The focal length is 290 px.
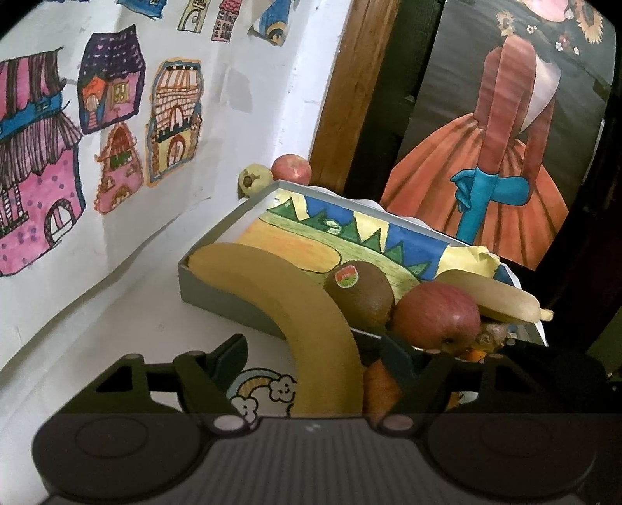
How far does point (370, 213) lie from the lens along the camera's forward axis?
408mm

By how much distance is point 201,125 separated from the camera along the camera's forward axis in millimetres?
238

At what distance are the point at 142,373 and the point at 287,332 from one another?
0.300 ft

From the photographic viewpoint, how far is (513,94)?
0.50 meters

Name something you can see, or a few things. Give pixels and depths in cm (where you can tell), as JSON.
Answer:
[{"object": "banana", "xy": [295, 310], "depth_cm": 16.1}, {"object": "grey tray", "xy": [217, 295]}]

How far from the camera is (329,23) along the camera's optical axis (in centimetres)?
36.2

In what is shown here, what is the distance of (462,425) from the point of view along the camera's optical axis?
51 mm

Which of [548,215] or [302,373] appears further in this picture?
[548,215]

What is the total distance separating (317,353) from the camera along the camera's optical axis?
0.15 metres

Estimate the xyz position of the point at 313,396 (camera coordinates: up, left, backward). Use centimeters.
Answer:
(-6.5, 0.0, -13.8)

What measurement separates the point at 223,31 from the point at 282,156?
0.870 feet

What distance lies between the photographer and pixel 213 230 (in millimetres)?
254

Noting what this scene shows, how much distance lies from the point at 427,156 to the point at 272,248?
0.55m

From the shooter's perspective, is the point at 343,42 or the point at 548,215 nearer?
the point at 343,42

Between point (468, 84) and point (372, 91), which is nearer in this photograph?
point (372, 91)

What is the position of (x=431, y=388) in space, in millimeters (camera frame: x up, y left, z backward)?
(-34, -34, -72)

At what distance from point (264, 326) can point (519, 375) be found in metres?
0.17

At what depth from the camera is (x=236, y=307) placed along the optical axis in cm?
20.7
